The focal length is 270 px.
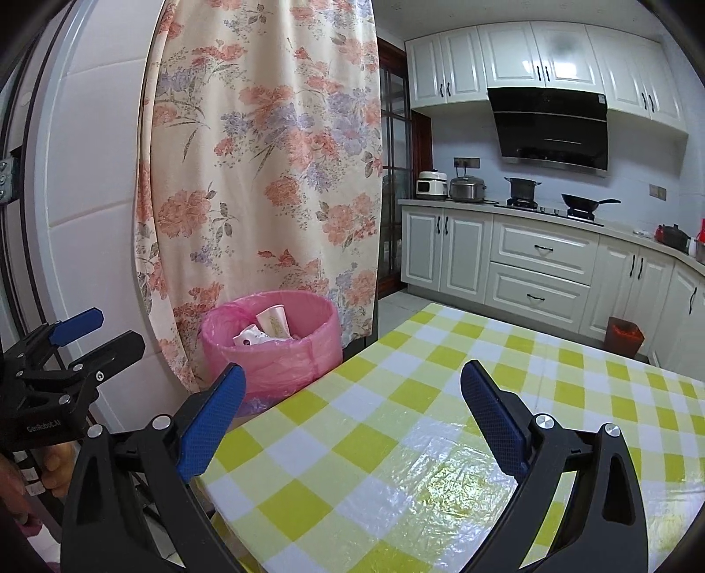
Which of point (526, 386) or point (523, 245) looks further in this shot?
point (523, 245)

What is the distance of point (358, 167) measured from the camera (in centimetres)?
71.8

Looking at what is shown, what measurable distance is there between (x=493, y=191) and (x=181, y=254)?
229.2 cm

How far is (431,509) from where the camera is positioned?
19.5 cm

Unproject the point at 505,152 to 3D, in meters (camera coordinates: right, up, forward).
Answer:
(1.204, 1.109, 1.719)

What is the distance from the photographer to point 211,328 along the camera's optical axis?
1.412 feet

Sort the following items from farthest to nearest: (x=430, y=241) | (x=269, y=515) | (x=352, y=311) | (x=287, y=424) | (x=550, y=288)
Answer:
(x=430, y=241) → (x=550, y=288) → (x=352, y=311) → (x=287, y=424) → (x=269, y=515)

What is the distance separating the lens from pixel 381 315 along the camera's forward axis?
200.3 centimetres

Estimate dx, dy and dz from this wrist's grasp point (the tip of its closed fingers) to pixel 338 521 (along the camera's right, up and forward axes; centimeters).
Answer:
(-1.6, -18.4, 6.2)

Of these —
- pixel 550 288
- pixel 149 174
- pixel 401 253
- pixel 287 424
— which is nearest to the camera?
pixel 287 424

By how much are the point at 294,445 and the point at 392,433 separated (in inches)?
4.73

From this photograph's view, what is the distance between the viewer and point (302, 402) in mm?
358

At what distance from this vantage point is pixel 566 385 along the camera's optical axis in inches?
12.59

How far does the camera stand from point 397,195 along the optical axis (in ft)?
7.741

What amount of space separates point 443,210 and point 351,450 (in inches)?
73.46

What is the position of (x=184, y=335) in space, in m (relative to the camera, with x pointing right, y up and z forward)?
(-0.351, -0.090, 0.478)

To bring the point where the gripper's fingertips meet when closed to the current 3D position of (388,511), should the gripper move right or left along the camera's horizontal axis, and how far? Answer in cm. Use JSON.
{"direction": "right", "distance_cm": 3.3}

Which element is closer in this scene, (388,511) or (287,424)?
(388,511)

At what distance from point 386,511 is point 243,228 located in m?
0.576

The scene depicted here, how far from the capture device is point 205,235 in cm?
46.9

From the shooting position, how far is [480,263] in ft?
5.746

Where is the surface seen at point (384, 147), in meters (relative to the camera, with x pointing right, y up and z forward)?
(0.261, 1.239, 2.110)

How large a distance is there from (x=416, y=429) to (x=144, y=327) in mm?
514

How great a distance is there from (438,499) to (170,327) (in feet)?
1.734

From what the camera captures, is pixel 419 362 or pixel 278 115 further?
pixel 278 115

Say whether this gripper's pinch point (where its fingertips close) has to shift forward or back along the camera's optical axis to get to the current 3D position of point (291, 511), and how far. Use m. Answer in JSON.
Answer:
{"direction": "forward", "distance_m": 0.071}

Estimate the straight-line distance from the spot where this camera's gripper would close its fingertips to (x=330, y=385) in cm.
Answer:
28.7
